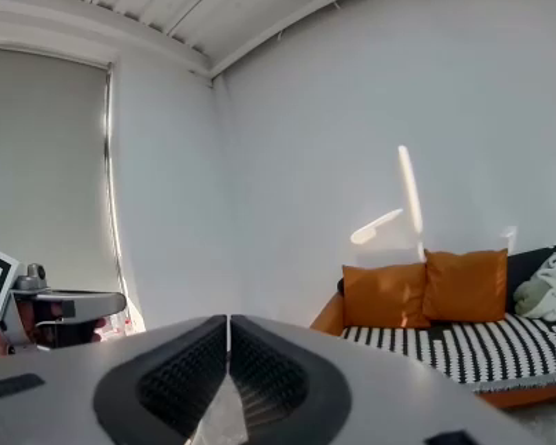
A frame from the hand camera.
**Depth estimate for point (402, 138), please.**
It's roughly 123.7 centimetres from the lens.

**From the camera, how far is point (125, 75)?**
The depth is 99.3 centimetres.

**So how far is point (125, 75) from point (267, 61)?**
~124.1 centimetres

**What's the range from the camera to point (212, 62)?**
Point (212, 62) sits about 162.7 centimetres away.

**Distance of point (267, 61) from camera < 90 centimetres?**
No

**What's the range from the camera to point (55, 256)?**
Somewhere near 74.9 centimetres.

